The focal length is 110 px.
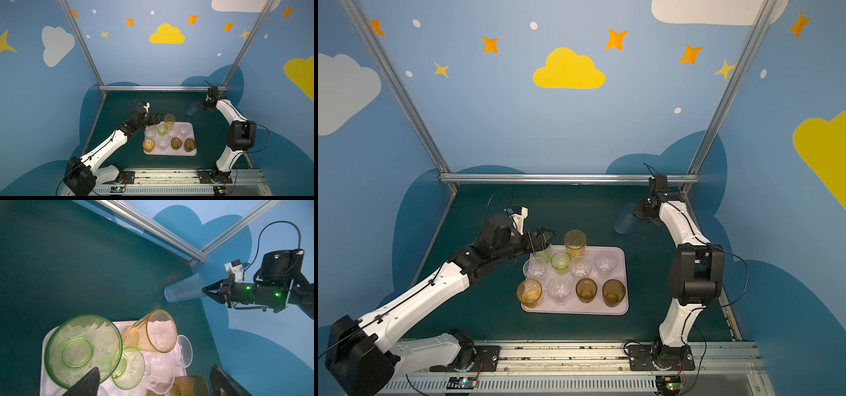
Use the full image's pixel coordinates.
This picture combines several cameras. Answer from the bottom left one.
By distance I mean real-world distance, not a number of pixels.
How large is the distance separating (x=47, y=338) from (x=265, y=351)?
2.519ft

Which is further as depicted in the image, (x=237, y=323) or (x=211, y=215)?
(x=237, y=323)

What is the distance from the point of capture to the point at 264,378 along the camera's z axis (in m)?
0.489

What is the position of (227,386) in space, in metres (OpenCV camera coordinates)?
(0.046, 0.050, 0.070)

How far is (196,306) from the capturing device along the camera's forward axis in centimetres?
61.5

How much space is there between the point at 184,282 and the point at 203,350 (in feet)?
1.126

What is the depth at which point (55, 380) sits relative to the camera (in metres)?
0.111

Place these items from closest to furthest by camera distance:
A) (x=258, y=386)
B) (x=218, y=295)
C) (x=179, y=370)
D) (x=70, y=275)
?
(x=70, y=275) → (x=218, y=295) → (x=179, y=370) → (x=258, y=386)

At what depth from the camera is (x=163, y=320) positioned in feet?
0.801

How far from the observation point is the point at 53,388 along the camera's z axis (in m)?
0.196

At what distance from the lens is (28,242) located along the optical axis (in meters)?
0.233

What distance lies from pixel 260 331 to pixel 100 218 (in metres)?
0.785

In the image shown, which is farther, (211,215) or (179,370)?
(211,215)

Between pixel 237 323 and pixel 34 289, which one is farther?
pixel 237 323

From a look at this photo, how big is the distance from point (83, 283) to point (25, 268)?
0.100 metres

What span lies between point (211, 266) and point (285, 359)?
20.01 inches

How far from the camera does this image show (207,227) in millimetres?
526

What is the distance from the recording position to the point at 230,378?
0.071 metres

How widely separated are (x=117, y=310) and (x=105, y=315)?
35 mm

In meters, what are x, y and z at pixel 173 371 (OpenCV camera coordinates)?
(0.046, 0.158, 0.273)

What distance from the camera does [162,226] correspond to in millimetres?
458

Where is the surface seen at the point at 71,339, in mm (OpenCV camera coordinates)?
(-106, 42, 139)

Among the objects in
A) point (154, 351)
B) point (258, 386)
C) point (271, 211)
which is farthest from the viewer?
point (258, 386)
